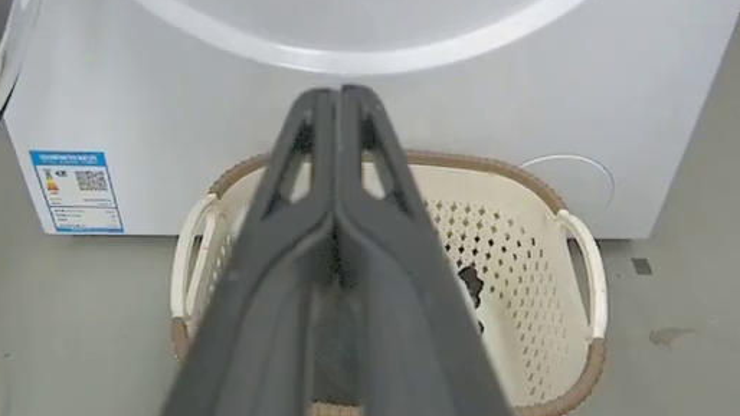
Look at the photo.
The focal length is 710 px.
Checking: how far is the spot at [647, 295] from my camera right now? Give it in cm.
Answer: 73.0 centimeters
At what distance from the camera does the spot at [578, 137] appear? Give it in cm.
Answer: 63.1 centimeters
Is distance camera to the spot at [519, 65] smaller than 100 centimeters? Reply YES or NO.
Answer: YES
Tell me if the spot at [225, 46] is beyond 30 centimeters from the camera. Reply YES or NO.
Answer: YES
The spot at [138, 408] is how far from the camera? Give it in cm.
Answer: 62.5 centimeters
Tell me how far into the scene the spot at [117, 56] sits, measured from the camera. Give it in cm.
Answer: 55.8 centimeters
